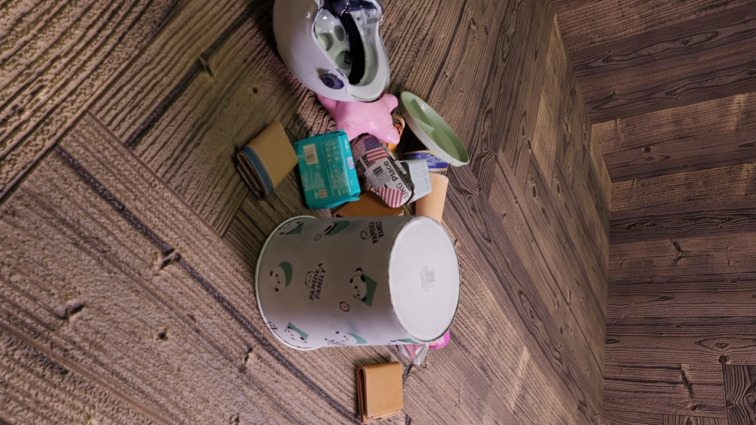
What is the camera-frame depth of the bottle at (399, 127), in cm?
118.8
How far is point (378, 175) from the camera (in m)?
1.047
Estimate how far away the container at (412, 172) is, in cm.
118.5
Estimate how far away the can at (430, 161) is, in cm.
129.5
